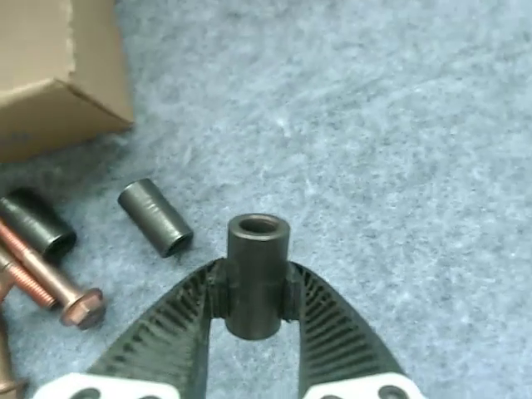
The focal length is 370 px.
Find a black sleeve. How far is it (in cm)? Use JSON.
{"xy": [257, 242], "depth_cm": 10.3}
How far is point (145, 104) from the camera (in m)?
0.185
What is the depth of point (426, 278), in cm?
16.0
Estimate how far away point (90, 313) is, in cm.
16.6
